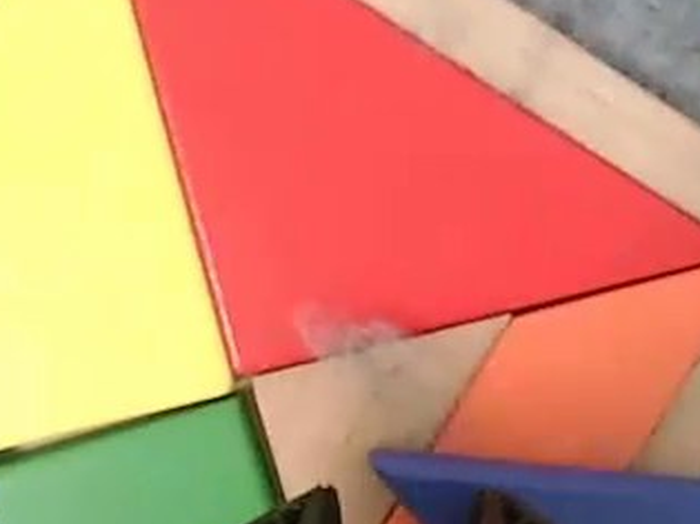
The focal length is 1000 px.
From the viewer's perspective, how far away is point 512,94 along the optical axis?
0.436 ft

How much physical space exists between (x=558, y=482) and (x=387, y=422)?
2.4cm

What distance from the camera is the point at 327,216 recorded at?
132 millimetres

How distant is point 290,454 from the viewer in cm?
13.3

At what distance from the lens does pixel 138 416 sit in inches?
5.22

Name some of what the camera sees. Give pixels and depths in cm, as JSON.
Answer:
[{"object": "green square", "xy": [123, 500], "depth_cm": 13.2}, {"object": "dark blue triangle", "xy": [623, 522], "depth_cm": 12.9}, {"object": "red triangle", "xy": [358, 143], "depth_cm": 13.2}, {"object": "yellow triangle", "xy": [3, 276], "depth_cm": 13.1}]

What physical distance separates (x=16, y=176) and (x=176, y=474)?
0.043m

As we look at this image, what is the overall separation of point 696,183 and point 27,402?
0.093 meters

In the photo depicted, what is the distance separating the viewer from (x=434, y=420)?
0.437 ft

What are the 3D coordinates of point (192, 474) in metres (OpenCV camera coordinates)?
(-0.021, 0.028, 0.132)

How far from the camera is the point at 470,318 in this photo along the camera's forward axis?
0.134 meters

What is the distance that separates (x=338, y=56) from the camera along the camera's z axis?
13.2 centimetres

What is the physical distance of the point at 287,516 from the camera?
0.118m

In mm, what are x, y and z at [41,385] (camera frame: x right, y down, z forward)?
(-40, 16, 132)

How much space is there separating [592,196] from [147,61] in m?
0.060
